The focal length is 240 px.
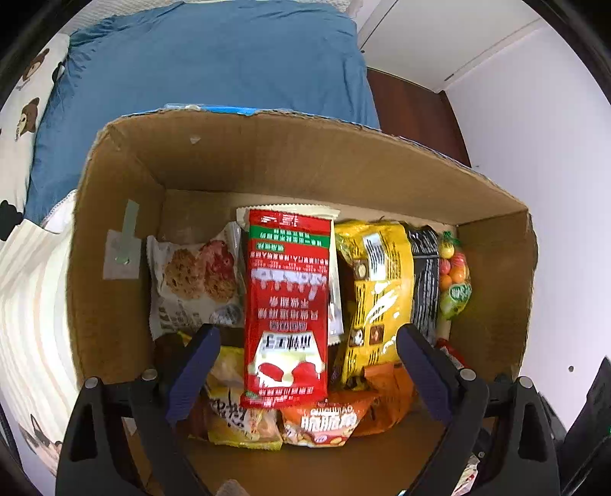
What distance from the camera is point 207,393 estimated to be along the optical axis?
13.5cm

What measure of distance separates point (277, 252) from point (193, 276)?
0.059 meters

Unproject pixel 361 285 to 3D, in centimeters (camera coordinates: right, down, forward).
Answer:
(3.9, 2.0, 16.6)

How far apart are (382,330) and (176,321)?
0.506ft

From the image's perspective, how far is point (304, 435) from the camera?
0.150 metres

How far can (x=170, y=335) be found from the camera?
14.9 cm

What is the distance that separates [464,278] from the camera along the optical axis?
192 mm

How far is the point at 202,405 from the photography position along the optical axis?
0.135 metres

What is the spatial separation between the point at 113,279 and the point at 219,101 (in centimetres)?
58.8

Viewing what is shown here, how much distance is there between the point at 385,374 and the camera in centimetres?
17.1

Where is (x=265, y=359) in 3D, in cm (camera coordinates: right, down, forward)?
(-2.5, 6.1, 13.1)

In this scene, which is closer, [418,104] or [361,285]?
[361,285]

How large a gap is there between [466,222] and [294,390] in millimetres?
236

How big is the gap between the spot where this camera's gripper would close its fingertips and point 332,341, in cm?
6.0

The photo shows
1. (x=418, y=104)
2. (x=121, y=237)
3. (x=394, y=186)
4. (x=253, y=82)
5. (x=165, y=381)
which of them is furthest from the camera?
(x=418, y=104)

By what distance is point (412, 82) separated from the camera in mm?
1259

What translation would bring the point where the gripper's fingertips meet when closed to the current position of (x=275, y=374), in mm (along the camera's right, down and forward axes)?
(-19, 36, 1)

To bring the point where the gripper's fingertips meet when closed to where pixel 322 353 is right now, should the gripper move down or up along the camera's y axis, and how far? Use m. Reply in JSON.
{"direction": "down", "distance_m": 0.027}

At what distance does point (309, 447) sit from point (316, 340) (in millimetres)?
129

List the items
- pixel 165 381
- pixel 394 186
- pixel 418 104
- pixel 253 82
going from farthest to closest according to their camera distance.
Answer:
pixel 418 104, pixel 253 82, pixel 394 186, pixel 165 381

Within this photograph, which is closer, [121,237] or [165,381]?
[165,381]

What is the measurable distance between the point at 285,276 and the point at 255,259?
0.021 meters

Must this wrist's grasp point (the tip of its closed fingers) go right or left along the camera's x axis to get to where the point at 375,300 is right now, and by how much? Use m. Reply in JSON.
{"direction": "right", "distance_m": 0.051}

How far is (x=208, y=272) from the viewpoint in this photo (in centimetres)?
14.7

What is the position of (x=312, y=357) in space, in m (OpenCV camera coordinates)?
(0.003, 0.063, 0.141)

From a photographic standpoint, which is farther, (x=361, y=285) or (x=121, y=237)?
(x=361, y=285)

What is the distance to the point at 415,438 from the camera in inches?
6.77
